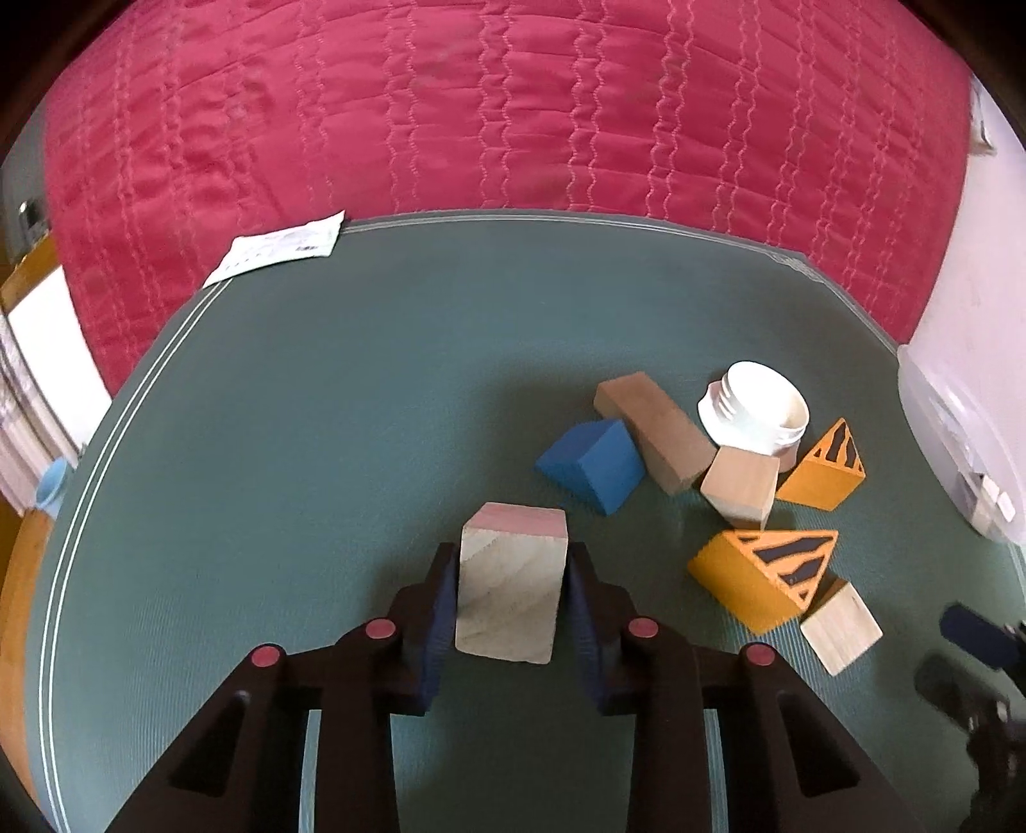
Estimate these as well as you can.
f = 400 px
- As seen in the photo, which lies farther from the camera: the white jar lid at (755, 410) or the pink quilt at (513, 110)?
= pink quilt
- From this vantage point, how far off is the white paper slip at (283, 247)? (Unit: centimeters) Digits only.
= 31.2
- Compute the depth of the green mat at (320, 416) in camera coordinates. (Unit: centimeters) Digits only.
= 17.6
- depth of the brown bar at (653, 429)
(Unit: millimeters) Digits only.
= 159
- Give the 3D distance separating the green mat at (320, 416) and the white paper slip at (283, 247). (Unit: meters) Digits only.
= 0.272
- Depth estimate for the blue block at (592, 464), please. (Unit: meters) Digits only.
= 0.144
